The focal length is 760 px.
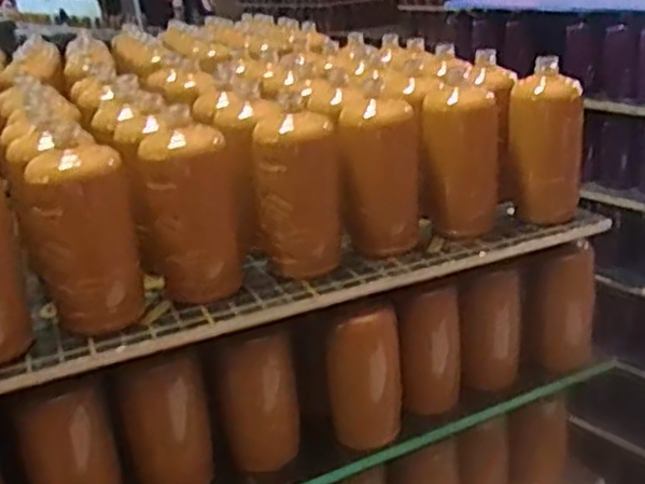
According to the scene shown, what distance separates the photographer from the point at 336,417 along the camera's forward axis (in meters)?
0.849

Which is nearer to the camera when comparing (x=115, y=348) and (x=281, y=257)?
(x=115, y=348)

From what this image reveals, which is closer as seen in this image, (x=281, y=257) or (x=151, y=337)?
(x=151, y=337)

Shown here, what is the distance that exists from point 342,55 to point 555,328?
21.76 inches

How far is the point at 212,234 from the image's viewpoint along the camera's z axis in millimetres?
788

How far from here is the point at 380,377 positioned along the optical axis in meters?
0.857

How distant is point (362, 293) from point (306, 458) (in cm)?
20.0

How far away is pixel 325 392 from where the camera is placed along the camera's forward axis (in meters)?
0.844

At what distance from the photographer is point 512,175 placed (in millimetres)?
920

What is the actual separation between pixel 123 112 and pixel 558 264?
0.551 m

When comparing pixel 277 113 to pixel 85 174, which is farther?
pixel 277 113

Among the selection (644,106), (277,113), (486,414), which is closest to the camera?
(277,113)

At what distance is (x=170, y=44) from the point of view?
1504 mm

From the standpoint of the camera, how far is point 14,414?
2.411ft

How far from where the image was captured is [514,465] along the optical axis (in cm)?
101.1

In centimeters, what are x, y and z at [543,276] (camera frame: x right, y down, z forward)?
(27.4, 4.3, 92.0)

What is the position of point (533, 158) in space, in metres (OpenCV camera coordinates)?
(0.249, -0.098, 0.873)

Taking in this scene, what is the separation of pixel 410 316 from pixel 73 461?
37.3 centimetres

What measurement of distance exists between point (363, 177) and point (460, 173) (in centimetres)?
12.0

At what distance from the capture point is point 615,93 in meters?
1.640

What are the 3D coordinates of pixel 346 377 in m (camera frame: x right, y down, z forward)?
(0.027, 0.149, 0.842)

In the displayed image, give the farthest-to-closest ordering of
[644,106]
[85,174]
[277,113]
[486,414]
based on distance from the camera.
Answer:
[644,106]
[486,414]
[277,113]
[85,174]

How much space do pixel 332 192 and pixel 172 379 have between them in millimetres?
253
